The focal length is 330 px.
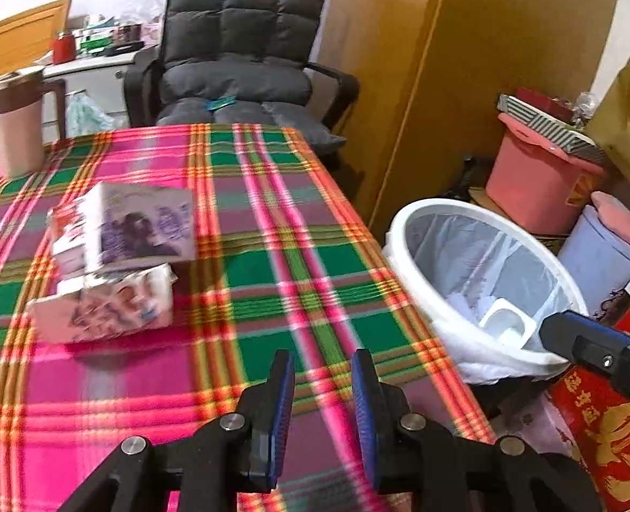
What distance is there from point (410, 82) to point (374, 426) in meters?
0.637

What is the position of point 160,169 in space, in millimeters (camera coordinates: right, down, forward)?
(-175, -100, 336)

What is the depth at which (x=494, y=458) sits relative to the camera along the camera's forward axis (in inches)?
2.36

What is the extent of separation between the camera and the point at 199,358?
0.175 meters

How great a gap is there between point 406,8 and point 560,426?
3.130ft

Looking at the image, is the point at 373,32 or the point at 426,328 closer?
the point at 426,328

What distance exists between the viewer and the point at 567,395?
0.522 metres

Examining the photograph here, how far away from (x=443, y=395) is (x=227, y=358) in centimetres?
13.4

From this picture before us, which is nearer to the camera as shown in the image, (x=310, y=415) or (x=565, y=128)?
(x=310, y=415)

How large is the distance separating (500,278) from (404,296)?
0.241 m

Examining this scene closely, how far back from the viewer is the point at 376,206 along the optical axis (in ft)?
2.392

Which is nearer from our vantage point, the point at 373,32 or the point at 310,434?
the point at 310,434

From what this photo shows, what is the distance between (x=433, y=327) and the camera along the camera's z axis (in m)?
0.232

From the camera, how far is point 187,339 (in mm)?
184

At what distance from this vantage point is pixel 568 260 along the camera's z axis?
54.0cm

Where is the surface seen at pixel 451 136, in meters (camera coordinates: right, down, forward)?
(0.290, -0.261, 0.633)

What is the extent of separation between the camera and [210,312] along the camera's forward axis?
20.2 centimetres

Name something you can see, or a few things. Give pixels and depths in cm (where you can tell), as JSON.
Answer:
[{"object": "bin", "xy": [442, 322], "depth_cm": 22.8}, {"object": "beige mug", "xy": [17, 129]}, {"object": "grey chair", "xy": [245, 76], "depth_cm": 75.1}, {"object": "pink bucket", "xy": [538, 188], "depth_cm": 54.1}, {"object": "blue canister", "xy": [608, 252], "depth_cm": 43.9}, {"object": "plaid tablecloth", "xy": [277, 284], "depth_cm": 23.2}]
